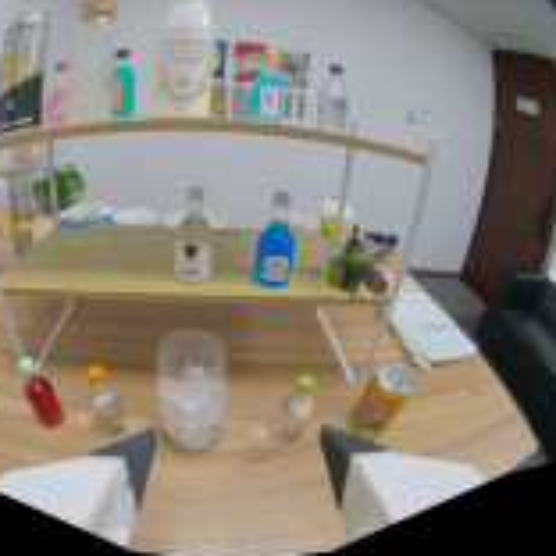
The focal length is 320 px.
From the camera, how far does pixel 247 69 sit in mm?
1668

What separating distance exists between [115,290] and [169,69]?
222 millimetres

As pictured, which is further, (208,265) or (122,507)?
(208,265)

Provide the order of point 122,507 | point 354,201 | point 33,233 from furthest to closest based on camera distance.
point 354,201 → point 33,233 → point 122,507

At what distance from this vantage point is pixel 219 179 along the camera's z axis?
199.2 cm

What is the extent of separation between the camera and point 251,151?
194.5 cm

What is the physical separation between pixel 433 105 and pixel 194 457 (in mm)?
2716

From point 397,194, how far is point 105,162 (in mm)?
2175

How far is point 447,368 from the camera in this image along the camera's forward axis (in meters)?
0.493

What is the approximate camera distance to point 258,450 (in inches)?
12.64

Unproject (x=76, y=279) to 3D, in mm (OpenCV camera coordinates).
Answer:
(-220, 1, 292)

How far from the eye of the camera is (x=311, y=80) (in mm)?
1783

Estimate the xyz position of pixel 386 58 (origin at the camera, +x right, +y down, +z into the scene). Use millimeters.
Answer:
(882, -1613, 1768)

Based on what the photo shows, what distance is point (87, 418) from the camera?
301 mm

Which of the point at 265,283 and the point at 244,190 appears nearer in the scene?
the point at 265,283

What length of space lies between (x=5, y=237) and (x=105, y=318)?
464mm

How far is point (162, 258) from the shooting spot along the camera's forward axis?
1.192ft

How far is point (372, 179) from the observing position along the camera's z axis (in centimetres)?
221.2

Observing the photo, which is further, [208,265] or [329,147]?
[329,147]

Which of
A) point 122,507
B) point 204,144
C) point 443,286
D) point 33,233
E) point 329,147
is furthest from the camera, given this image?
point 443,286

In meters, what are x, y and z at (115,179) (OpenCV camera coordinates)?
(-1.070, -0.675, 1.821)

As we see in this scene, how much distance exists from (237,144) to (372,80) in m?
1.125

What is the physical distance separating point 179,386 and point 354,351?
34.3cm
